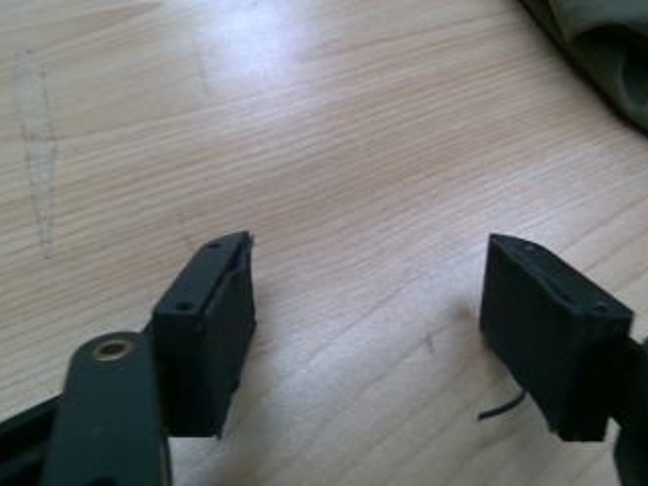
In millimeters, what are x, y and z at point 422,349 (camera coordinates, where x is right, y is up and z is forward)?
(24, -26, 108)

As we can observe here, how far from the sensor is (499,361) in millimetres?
106

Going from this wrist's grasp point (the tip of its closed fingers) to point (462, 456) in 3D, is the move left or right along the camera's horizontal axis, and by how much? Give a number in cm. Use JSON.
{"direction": "right", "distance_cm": 1.9}

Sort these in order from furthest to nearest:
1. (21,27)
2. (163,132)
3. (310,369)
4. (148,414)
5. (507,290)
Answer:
(21,27), (163,132), (310,369), (507,290), (148,414)

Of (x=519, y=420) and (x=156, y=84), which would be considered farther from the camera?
(x=156, y=84)

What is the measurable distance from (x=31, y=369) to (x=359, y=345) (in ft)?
0.26

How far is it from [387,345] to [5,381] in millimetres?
92

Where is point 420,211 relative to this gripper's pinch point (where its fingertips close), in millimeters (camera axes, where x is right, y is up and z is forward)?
(17, 17, 14)

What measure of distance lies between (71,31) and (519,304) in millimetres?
183

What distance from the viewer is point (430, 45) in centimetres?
16.4

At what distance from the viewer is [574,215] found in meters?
0.13

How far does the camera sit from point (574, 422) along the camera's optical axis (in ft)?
0.23

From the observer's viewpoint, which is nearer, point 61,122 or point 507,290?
point 507,290

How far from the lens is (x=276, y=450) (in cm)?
9.7

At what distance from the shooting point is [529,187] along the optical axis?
13.3 cm

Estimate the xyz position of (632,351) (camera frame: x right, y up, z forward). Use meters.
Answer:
(0.046, -0.016, 0.064)

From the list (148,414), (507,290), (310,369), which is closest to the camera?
(148,414)

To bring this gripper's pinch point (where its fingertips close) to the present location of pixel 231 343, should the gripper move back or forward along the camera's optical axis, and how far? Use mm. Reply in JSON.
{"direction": "back", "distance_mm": 34}

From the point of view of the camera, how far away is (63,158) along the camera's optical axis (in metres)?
0.14

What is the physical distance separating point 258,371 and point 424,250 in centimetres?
5.5

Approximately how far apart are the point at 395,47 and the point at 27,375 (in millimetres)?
155

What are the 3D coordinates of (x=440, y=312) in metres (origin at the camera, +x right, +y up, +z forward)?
(0.030, -0.018, 0.112)

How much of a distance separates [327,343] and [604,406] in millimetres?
59

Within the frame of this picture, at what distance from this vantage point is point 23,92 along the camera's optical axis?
152 mm

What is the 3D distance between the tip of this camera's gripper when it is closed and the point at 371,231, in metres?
0.01

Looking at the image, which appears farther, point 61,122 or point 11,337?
point 61,122

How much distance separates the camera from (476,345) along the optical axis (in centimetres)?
10.8
